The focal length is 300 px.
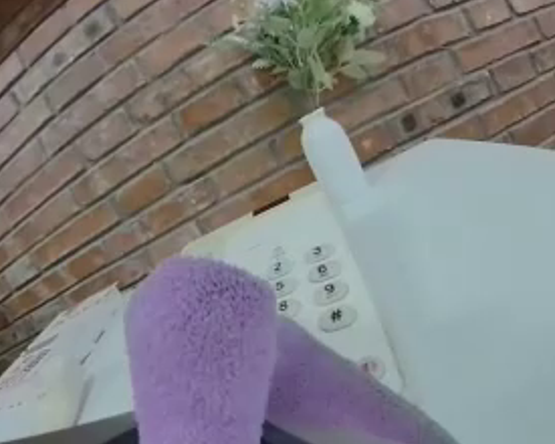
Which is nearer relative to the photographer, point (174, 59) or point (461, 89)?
point (174, 59)

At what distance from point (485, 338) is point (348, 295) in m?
0.076

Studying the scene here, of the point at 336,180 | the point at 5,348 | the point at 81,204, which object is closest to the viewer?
the point at 336,180

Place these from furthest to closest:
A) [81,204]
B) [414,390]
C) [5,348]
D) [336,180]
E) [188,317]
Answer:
1. [5,348]
2. [81,204]
3. [336,180]
4. [414,390]
5. [188,317]

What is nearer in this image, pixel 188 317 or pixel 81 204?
pixel 188 317

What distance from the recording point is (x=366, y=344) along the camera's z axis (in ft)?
0.452

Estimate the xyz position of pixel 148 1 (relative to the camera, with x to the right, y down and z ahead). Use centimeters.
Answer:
(-19.8, -38.4, 43.3)

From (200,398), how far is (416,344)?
0.143 metres

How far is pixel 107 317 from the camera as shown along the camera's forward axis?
0.432 meters

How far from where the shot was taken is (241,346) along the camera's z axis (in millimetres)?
68

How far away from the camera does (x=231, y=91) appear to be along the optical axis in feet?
1.596

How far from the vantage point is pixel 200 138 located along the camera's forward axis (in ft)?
1.640

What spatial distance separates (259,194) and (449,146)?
30.8cm

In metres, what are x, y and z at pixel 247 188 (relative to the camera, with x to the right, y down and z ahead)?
(-0.051, -0.058, 0.526)

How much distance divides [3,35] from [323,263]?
0.711m

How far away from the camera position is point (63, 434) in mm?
57

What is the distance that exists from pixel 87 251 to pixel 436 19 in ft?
2.571

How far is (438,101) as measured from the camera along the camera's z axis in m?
0.520

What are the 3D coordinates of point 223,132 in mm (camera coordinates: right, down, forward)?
(-87, -152, 500)

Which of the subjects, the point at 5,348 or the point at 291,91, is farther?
the point at 5,348

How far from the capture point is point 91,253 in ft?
1.729

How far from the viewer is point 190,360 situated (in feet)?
0.207

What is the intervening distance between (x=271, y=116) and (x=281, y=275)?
366 millimetres
